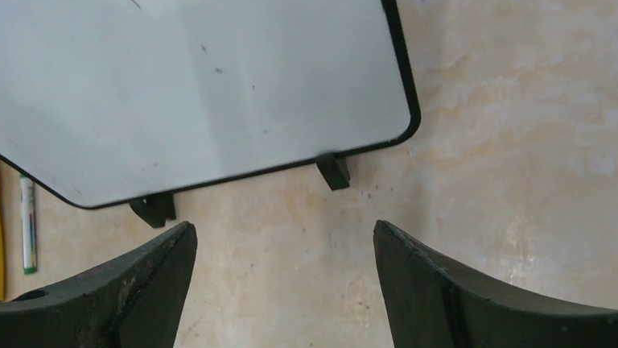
Operator: To move the whiteboard at pixel (193, 114) closer to the middle of the picture, which way would it have to go, left or right?
Robot: right
Operator: Taking the gripper as zero, is the marker at pixel (30, 203)'s sideways error toward the camera's right or left?
Robot: left
